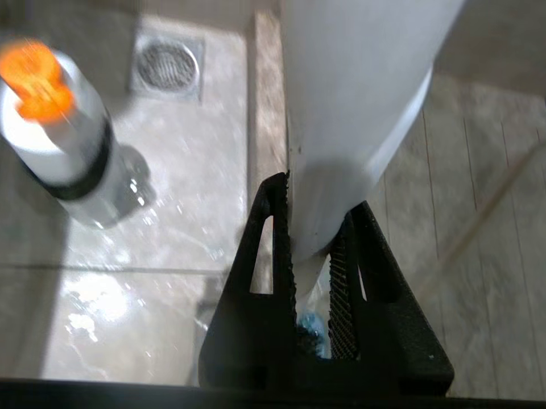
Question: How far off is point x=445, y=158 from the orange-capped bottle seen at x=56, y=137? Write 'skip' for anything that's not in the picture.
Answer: 21.7 inches

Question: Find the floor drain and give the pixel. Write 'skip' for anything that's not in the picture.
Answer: x=168, y=65

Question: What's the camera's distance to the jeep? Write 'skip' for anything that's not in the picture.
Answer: skip

